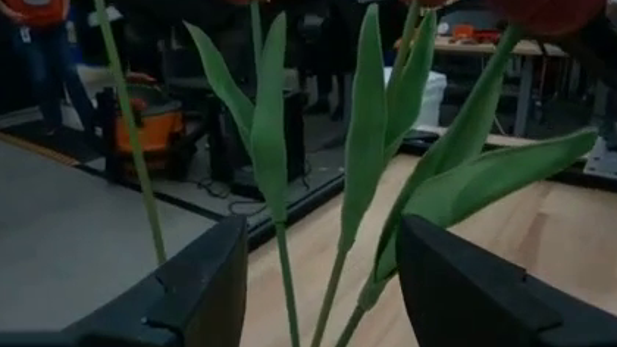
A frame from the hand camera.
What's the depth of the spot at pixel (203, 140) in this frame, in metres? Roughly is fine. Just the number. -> 3.09
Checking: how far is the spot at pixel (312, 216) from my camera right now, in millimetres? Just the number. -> 635
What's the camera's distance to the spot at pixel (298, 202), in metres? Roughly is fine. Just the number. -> 0.64
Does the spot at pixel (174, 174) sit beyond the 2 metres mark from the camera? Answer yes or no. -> Yes.
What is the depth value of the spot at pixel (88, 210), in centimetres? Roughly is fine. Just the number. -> 245
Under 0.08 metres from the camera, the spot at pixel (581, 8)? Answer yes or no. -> No.
